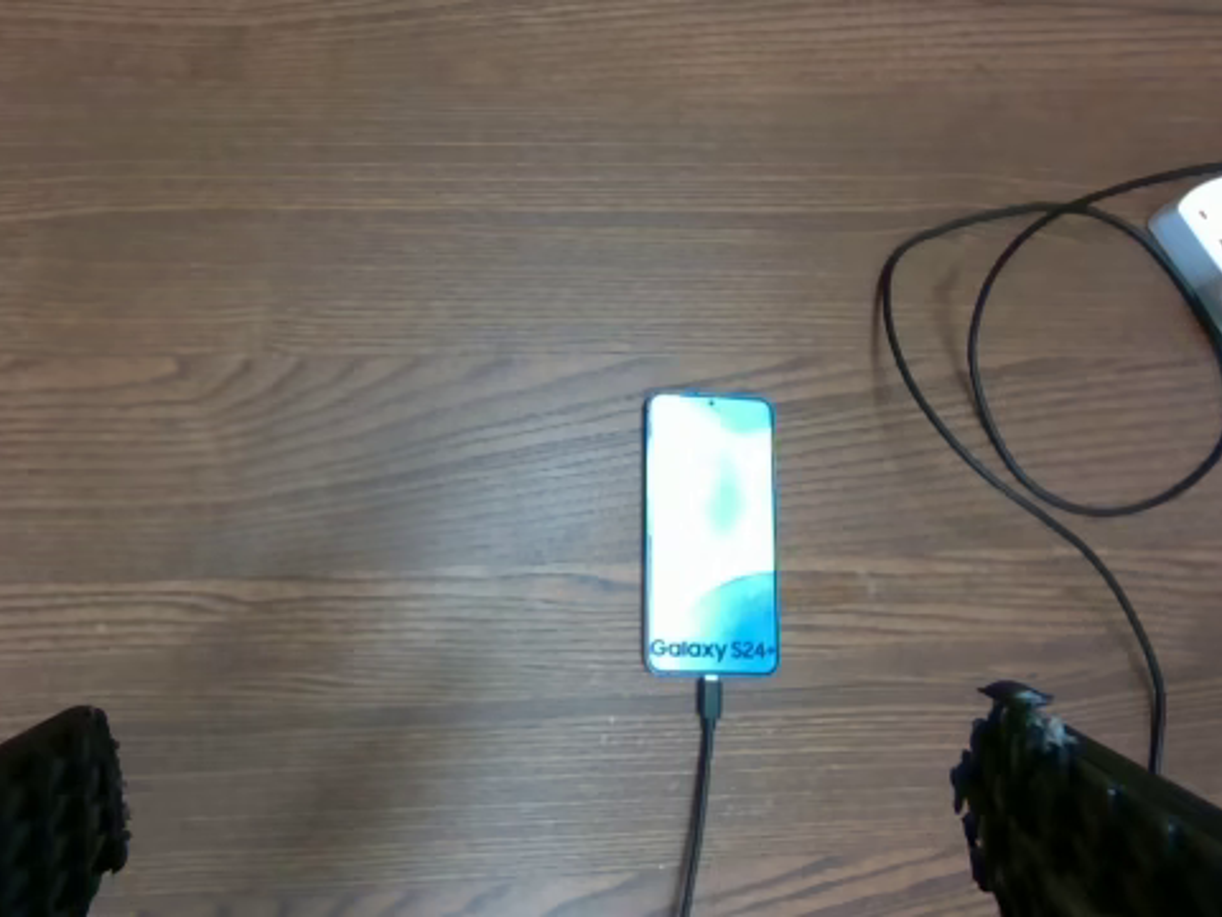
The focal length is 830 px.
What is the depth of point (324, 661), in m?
0.435
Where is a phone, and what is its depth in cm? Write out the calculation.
Position in the image: (714, 538)
Endpoints: (711, 396), (711, 673)
Apparent size = 673 − 396 = 277 px
Real size ≈ 15.5 cm
Depth = focal length × real size / apparent size = 830 × 15.5 / 277 = 46.4 cm
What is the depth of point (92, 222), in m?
0.461
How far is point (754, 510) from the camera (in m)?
0.469
